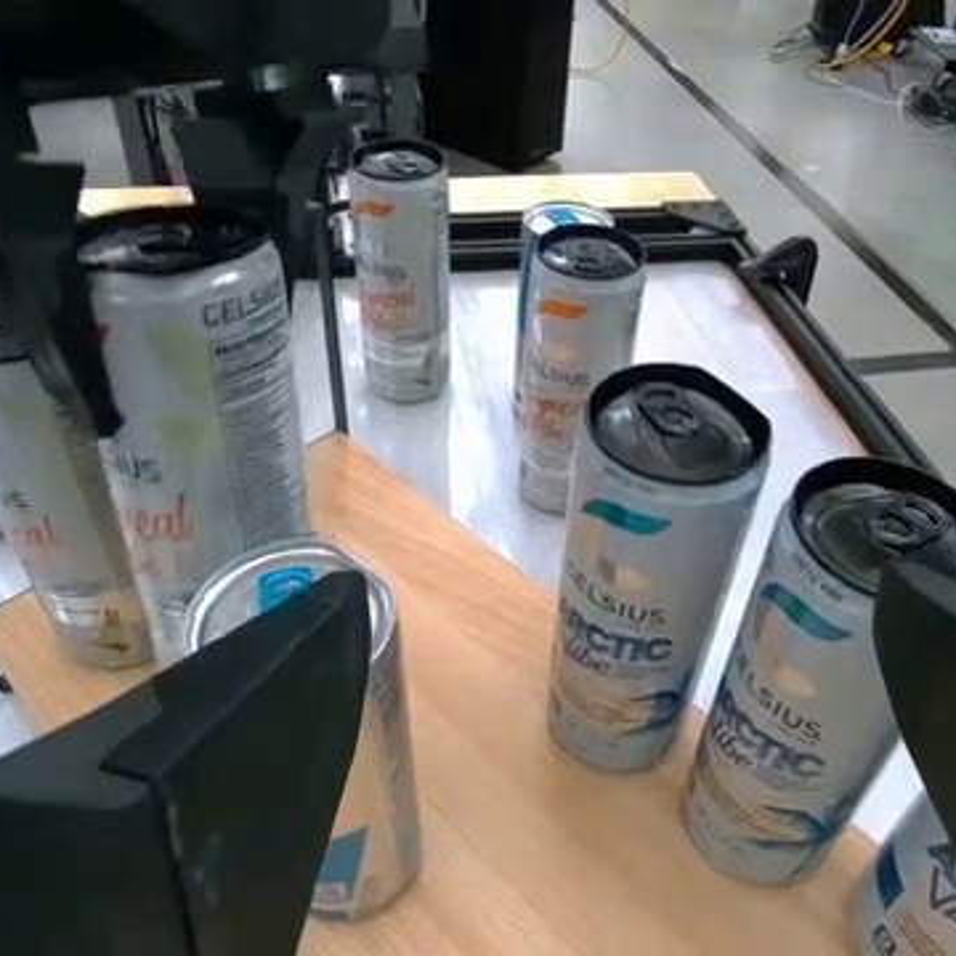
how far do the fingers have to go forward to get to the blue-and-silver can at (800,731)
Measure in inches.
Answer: 4.1 in
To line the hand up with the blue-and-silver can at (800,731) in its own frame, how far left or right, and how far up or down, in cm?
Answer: 6.1 cm to the right, then 9.6 cm down
